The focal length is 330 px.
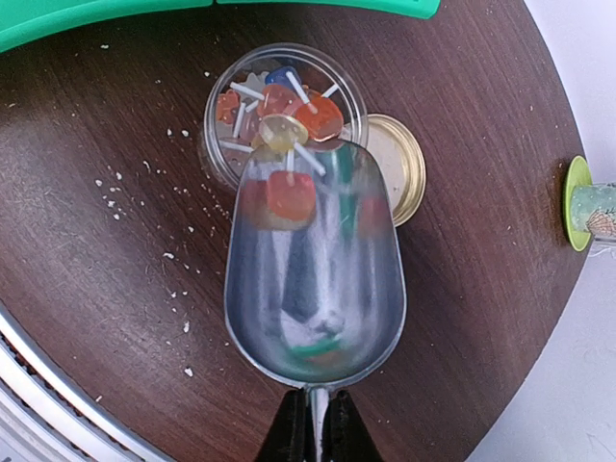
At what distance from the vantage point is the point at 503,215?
0.32 metres

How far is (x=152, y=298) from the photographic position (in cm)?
18.2

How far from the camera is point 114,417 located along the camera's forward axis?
17.0cm

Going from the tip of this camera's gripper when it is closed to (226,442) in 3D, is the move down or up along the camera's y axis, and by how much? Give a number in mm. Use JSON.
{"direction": "down", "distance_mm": 107}

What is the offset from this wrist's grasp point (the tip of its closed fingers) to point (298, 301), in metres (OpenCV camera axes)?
(-0.006, -0.033, 0.002)

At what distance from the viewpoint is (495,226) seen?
1.030 feet

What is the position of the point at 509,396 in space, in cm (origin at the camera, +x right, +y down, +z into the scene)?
(28.6, 24.3, 37.2)

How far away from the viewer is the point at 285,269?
0.324 feet

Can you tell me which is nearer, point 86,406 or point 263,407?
point 86,406

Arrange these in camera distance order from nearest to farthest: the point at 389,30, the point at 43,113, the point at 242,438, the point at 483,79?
the point at 43,113, the point at 242,438, the point at 389,30, the point at 483,79

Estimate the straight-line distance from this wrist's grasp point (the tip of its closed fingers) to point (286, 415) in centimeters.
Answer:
2.0

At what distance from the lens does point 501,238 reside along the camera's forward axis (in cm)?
32.1

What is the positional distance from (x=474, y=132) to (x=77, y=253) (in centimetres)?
34.9

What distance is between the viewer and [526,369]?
1.265ft

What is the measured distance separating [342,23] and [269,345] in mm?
241

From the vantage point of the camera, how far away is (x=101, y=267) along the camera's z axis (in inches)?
6.60

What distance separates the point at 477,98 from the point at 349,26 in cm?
16.1

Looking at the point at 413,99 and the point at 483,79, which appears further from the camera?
the point at 483,79

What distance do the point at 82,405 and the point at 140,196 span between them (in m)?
0.15

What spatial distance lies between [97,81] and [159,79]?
1.61 inches

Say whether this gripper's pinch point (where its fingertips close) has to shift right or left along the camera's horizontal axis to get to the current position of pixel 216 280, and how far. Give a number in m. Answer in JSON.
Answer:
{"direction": "left", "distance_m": 0.063}

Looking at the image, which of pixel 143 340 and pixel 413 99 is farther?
pixel 413 99

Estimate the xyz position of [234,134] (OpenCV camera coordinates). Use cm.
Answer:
(-3.6, -4.3, 14.2)

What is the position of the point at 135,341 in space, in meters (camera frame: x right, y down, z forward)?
(-0.112, 0.071, 0.178)

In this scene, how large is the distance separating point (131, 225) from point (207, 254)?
0.05m

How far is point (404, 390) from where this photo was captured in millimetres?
275

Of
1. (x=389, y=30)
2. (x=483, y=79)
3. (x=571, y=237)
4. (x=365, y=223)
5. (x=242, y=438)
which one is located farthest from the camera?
(x=571, y=237)
